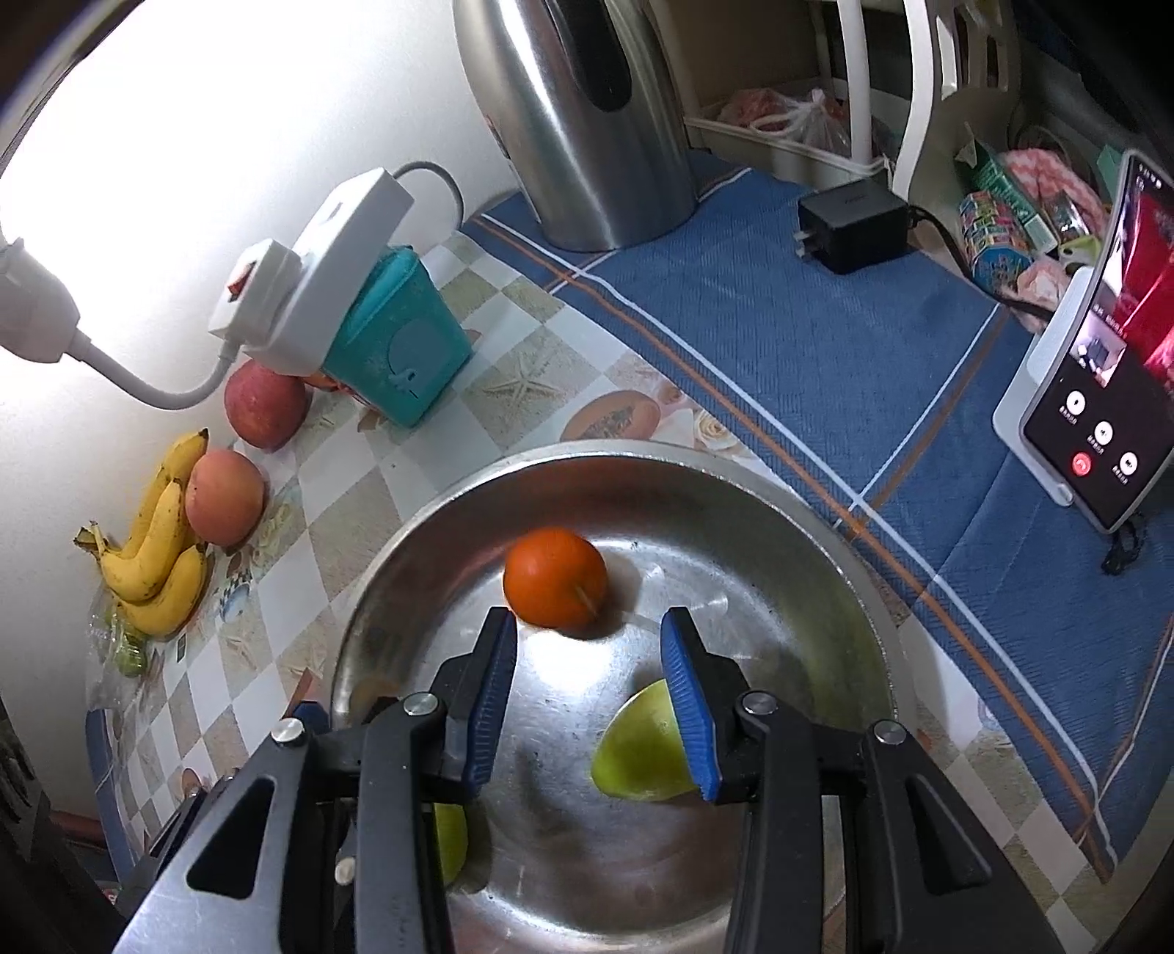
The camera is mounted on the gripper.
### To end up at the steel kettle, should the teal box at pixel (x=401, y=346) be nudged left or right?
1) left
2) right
2)

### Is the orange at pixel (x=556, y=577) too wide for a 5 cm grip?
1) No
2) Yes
1)

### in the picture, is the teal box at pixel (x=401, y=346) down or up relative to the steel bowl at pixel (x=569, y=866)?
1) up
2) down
1)

